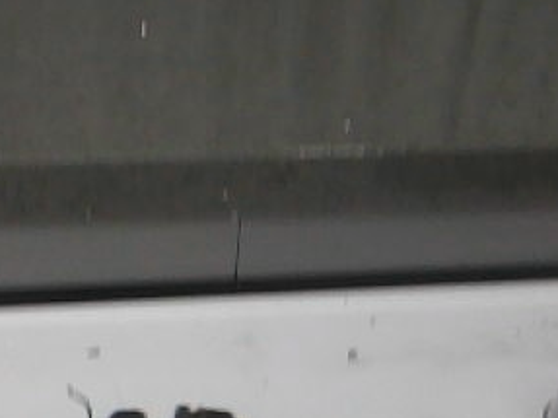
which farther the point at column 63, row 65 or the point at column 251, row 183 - The point at column 63, row 65
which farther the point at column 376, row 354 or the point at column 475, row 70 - The point at column 475, row 70
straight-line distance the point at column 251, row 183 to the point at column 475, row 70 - 19.8 cm
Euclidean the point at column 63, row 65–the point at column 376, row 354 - 27.9 cm
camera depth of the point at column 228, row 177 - 53.7 cm
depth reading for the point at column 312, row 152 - 54.1 cm
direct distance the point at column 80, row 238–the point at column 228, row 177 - 9.2 cm
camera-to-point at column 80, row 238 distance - 54.1 cm
